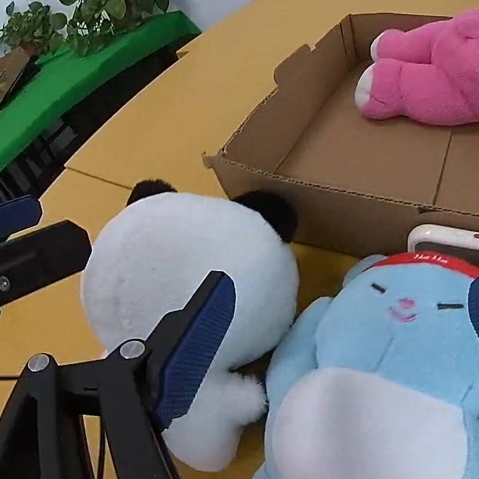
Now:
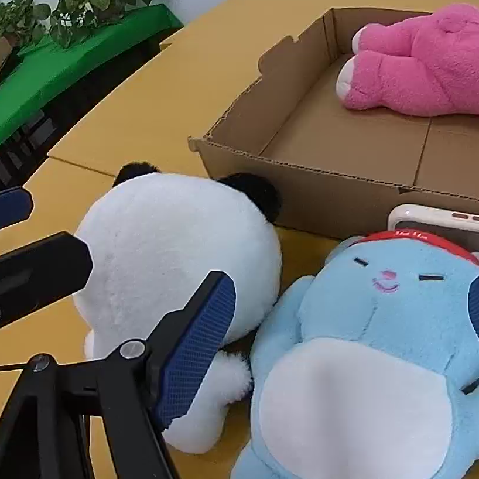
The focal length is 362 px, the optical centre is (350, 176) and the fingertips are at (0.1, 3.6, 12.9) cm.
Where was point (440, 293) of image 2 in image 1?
[458, 323]
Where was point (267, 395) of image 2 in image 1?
[281, 419]
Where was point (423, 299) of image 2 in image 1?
[441, 329]
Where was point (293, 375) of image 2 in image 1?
[306, 400]
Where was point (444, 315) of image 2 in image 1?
[462, 346]
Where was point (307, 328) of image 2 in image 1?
[323, 355]
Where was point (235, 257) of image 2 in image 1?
[249, 279]
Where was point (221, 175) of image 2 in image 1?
[237, 194]
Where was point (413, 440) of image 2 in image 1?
[427, 469]
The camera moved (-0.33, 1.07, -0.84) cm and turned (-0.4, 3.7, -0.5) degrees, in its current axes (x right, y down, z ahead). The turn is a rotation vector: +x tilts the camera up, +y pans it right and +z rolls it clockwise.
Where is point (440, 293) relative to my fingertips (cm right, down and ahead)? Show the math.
Match in image 1: (458, 323)
Lens distortion: too large to triangulate
Depth by eye ≈ 16.8 cm
Right of the camera ≈ 4.4 cm
Down from the camera ≈ 5.8 cm
Offset = (right, down, depth) − fingertips = (4.4, 5.8, 16.8) − (0.1, 3.6, 12.9) = (4.3, 2.2, 3.9) cm
If I closed now, would that point be between the fingertips? no
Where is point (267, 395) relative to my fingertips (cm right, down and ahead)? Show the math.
Match in image 1: (281, 419)
Lens distortion: too large to triangulate
Depth by eye ≈ 15.4 cm
Right of the camera ≈ -4.2 cm
Down from the camera ≈ 11.0 cm
Offset = (right, down, depth) − fingertips = (-4.2, 11.0, 15.4) − (0.1, 3.6, 12.9) = (-4.3, 7.4, 2.5) cm
If I closed now, would that point be between the fingertips? no
